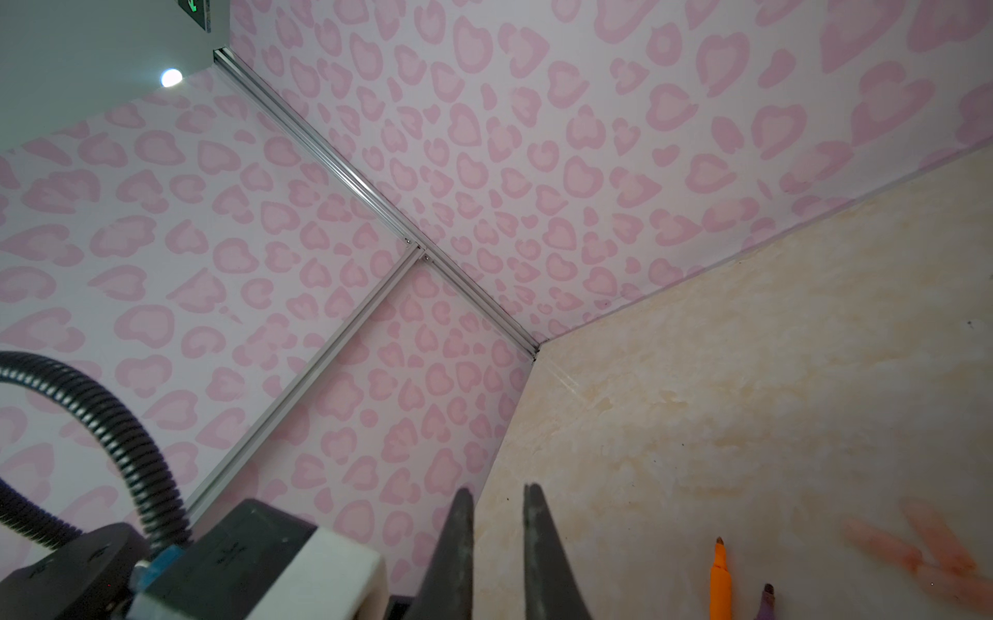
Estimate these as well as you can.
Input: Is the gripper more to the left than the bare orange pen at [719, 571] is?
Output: yep
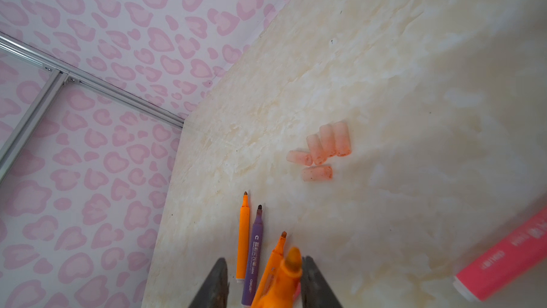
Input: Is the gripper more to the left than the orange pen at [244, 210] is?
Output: nope
